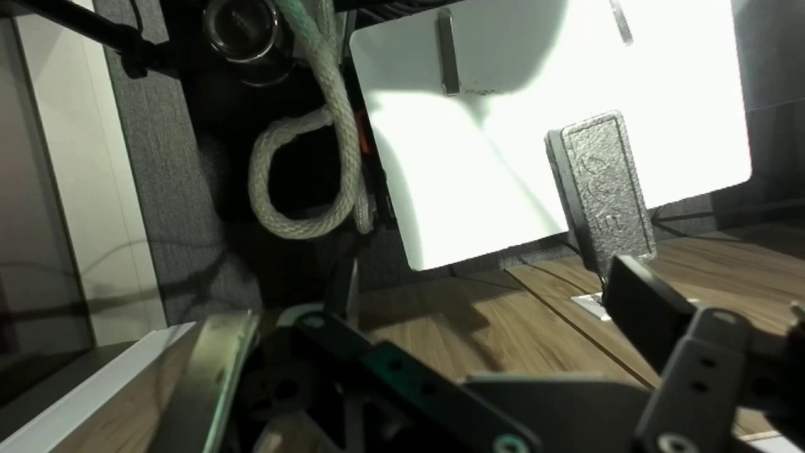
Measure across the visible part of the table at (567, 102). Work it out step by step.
Actual size: about 29.8 cm
Endpoints: (378, 153), (736, 57)
Size in the image = sqrt((736 - 378)^2 + (153 - 57)^2) = 371 px
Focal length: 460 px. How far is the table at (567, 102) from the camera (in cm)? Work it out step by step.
Distance from the camera = focal length * actual size / size in the image = 460 * 29.8 / 371 = 36.9 cm
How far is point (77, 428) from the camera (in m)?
0.821
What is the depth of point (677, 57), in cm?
36.9
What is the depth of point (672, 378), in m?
0.088
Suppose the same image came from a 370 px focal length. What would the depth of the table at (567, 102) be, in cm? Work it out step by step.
Distance from the camera = focal length * actual size / size in the image = 370 * 29.8 / 371 = 29.7 cm
